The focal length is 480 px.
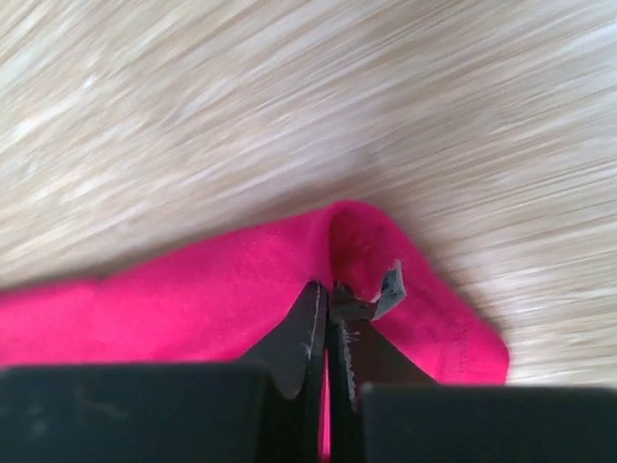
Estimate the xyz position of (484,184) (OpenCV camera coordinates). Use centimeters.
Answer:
(5.0, -1.3, 13.3)

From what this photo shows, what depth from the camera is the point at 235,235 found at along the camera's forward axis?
0.173m

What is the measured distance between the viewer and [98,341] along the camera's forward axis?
0.748 feet

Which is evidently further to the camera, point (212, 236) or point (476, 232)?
point (212, 236)

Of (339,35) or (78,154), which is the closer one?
(339,35)

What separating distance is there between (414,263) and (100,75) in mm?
119

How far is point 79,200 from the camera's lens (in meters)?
0.196

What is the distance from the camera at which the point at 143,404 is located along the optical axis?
0.033m

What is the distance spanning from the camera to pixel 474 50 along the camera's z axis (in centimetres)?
11.7

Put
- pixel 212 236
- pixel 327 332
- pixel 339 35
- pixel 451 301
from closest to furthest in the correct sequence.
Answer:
1. pixel 327 332
2. pixel 339 35
3. pixel 451 301
4. pixel 212 236

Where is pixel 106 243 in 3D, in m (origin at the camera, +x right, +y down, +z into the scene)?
(-0.083, 0.005, 0.204)

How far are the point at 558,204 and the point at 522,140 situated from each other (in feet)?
0.070

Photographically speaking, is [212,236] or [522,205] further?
[212,236]

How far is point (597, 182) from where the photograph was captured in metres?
0.122

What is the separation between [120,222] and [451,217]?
0.420 ft

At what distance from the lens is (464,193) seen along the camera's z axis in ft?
0.448

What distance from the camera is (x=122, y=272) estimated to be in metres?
0.207

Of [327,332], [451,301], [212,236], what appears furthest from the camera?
[212,236]

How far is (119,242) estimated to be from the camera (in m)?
0.201

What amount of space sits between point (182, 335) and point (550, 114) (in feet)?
0.519

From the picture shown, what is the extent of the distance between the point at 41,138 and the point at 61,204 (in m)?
0.028

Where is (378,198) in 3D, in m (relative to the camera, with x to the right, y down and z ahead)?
(0.021, -0.010, 0.148)

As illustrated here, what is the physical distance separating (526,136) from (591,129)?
0.051 feet
